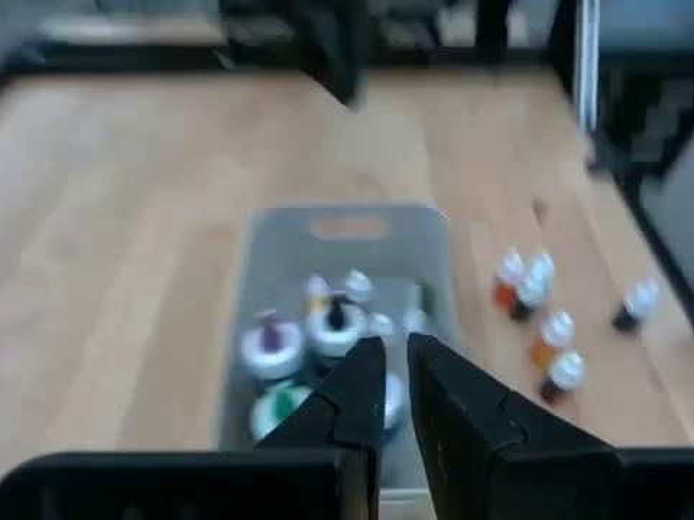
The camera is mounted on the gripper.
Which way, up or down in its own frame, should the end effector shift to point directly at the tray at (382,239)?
down

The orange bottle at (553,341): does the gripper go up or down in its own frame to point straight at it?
down

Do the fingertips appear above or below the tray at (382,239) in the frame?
below

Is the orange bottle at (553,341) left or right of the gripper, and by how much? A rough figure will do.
right 13 cm

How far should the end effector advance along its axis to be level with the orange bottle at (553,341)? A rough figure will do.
19 cm

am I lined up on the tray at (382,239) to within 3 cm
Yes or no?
no

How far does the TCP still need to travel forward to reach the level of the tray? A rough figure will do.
25 cm

